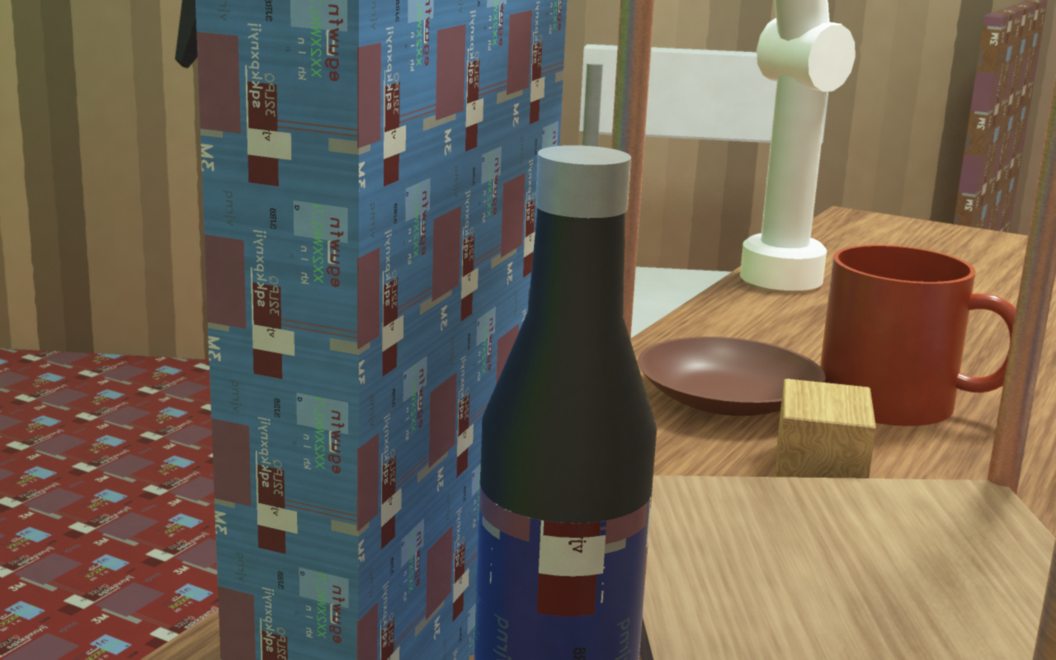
What is the direct line distance between the mug at column 904, row 330 and the block at column 825, row 431? Measure in cm. No need to be exact. Just the number. 12
How far from the bottle at column 568, row 437 is the bowl at column 725, row 373? Measure in cm. No need to be exact. Just the number. 48
What distance is the surface at column 392, row 608 from the camera at? Measure in cm. No need to be exact. Just the number. 48
I'd like the distance from the camera to the mug at column 904, row 330. Measure in cm. No need to be exact. Just the number. 81
Depth of the bowl at column 725, row 373 from the viewer? Measure in cm. No need to be exact. Just the number. 89
What's the depth of the block at column 825, row 431 in this frame? Measure in cm. No need to be exact. Just the number. 72
Please tell me whether the bottle at column 568, row 437 or the surface at column 897, row 307 is farther from the camera. surface at column 897, row 307
